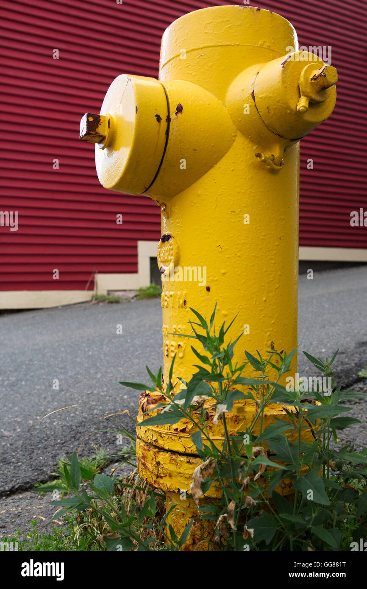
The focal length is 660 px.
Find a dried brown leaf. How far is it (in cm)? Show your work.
Position in the image: (200, 477)
Endpoints: (194, 500), (209, 457)
Span in the image = sqrt((209 - 194)**2 + (500 - 457)**2) = 46 px
Actual span ~ 6.0 cm
Distance = focal length * actual span / span in the image = 660 * 6.0 / 46 = 86.1 cm
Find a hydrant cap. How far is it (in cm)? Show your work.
Position in the image: (228, 31)
Endpoints: (163, 34), (293, 28)
Span in the image = sqrt((293 - 163)**2 + (34 - 28)**2) = 130 px
Actual span ~ 21.3 cm
Distance = focal length * actual span / span in the image = 660 * 21.3 / 130 = 108.1 cm
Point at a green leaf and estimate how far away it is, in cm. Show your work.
Position in the image: (326, 411)
Endpoints: (307, 414), (351, 407)
Span in the image = sqrt((351 - 307)**2 + (414 - 407)**2) = 45 px
Actual span ~ 5.8 cm
Distance = focal length * actual span / span in the image = 660 * 5.8 / 45 = 85.1 cm
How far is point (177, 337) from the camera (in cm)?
109.6
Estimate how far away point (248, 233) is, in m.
1.046
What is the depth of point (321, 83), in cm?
96.9
